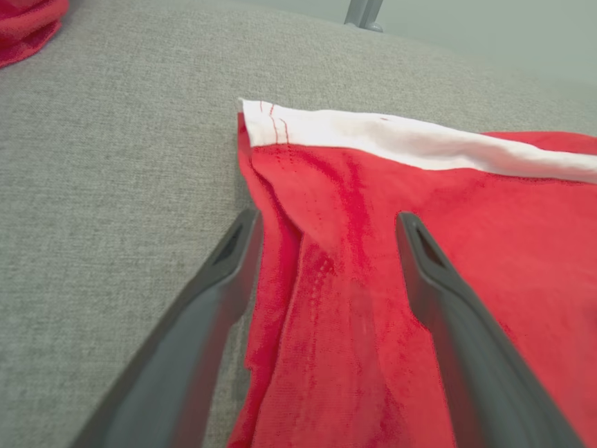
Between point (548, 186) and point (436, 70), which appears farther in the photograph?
point (436, 70)

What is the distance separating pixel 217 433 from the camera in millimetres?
107

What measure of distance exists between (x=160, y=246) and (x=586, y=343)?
0.172 m

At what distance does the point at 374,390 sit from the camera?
0.367 feet

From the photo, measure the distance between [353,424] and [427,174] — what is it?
0.111 meters

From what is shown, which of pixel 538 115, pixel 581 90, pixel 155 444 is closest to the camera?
pixel 155 444

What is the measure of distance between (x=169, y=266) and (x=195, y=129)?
73 mm

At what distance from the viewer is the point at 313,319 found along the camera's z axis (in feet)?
0.382

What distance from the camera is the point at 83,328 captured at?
0.111 meters

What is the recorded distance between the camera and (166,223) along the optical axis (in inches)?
5.32

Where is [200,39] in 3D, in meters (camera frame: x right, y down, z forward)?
(-0.063, -0.120, 0.214)

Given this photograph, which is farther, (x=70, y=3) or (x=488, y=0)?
(x=488, y=0)

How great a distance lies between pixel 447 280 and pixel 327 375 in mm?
54

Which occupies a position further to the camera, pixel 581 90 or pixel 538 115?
pixel 581 90

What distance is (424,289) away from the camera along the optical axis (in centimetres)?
8.0

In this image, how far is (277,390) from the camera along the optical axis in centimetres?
10.4

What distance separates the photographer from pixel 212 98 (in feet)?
0.593

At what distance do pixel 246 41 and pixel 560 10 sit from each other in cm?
73.5

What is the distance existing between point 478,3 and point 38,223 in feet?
2.455

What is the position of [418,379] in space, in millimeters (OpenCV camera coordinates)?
(42, 54, 117)

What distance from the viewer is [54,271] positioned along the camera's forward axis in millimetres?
118

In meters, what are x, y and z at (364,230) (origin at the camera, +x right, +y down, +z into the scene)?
(0.028, 0.002, 0.139)

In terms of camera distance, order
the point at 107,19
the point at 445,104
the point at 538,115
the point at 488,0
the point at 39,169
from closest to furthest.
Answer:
1. the point at 39,169
2. the point at 107,19
3. the point at 445,104
4. the point at 538,115
5. the point at 488,0
